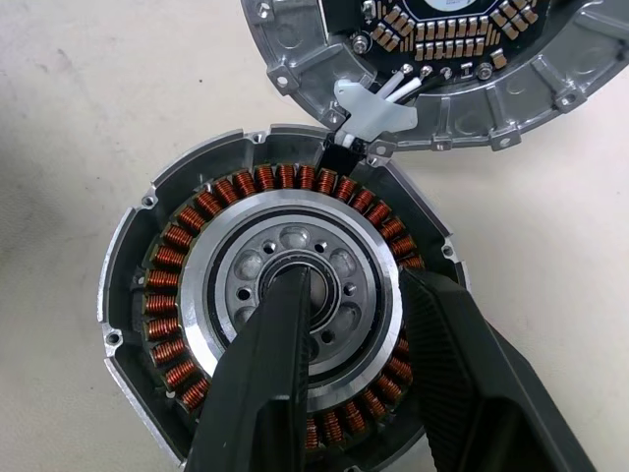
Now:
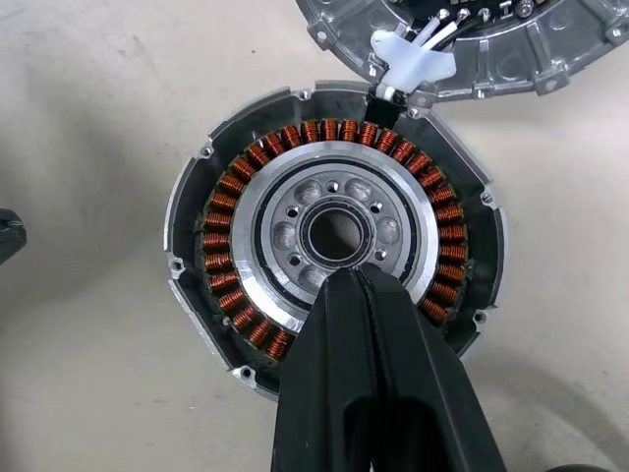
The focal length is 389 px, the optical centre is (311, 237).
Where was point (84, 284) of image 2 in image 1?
out of view
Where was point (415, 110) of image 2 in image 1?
[374, 158]
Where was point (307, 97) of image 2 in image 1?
[261, 141]
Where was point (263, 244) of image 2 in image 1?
[218, 306]
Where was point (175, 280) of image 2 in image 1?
[112, 358]
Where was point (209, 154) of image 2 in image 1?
[152, 204]
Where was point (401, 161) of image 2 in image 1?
[361, 211]
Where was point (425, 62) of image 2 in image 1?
[387, 114]
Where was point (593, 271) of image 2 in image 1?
[534, 313]
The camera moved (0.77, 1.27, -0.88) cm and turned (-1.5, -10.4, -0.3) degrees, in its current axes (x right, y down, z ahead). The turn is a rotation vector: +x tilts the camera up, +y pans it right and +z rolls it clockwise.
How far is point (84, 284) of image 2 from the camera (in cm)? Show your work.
Same point in image 1: out of view, so can't triangulate
Estimated depth: about 12.6 cm
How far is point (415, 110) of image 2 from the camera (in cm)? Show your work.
Same point in image 1: (374, 158)
Lens distortion: small
With the camera's turn undone = (374, 158) rotated by (1.5, 10.4, 0.3) degrees = (451, 144)
Disparity in x = 451 - 415 = 36 px
Pixels from centre = 451 - 311 = 140 px
Depth = (focal length * move right - pixels from centre * move ahead) / disparity = (389 * 0.77 - 140 * (-0.88)) / 36 = (299.53 - (-123.2)) / 36 = 422.73 / 36 = 11.7 cm
